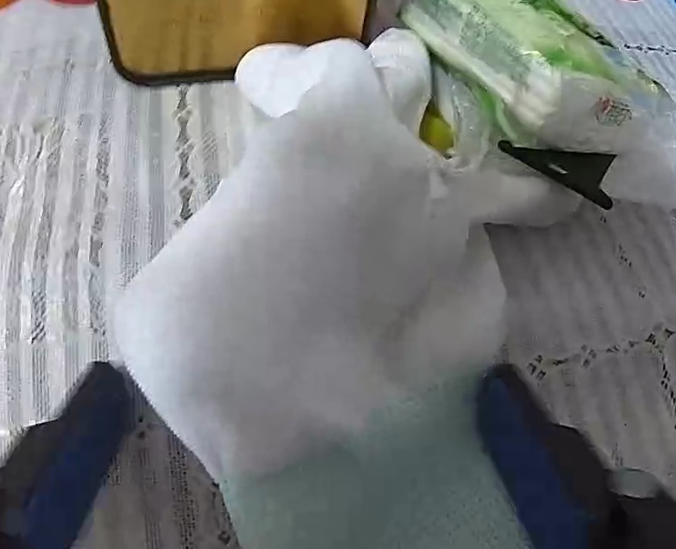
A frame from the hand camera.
- In this picture, how far from the camera is the white glove near (314, 303)? In cm, please. A rough figure will do.
- about 10 cm
- What depth would a depth sensor at the camera report for the point at (54, 135)? In cm, please. A rough figure will do.
- about 15 cm
- Work out whether the green tissue pack near (522, 56) or the point at (279, 382) is the more distant one.
- the green tissue pack near (522, 56)
- Work out how far the point at (120, 538) is from the white glove near (314, 303). In cm, please. A rough figure will do.
- about 7 cm
- At what distance from the camera does the point at (15, 64) appear? In cm, please. A rough figure will do.
- about 16 cm
